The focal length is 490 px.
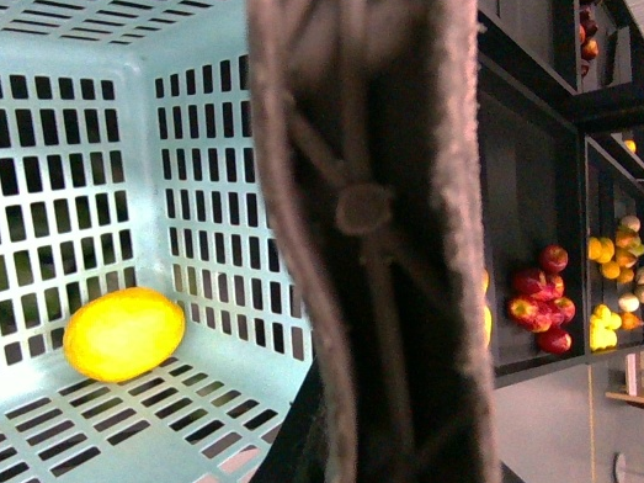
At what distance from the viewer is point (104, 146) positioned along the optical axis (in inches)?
12.46

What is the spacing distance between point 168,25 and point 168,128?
0.240ft

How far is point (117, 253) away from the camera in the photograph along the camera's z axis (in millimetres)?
332

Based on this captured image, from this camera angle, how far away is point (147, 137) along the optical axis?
33.3cm

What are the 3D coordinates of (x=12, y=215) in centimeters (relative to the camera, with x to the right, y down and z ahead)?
(-18.1, -1.6, 28.2)

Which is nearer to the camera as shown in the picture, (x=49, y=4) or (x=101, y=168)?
(x=49, y=4)

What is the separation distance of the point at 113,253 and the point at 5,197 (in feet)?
0.24

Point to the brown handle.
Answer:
(372, 226)

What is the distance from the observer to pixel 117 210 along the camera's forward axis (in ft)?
1.08

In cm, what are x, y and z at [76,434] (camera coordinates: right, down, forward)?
(-13.8, 10.9, 27.1)

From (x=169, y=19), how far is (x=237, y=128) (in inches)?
2.69

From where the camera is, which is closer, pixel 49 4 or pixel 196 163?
pixel 49 4

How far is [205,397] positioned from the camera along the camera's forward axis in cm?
30.4

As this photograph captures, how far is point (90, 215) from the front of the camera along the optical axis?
316 millimetres

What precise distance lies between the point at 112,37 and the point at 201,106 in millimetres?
62

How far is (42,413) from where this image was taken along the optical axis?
288 millimetres

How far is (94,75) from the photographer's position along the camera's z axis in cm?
30.6
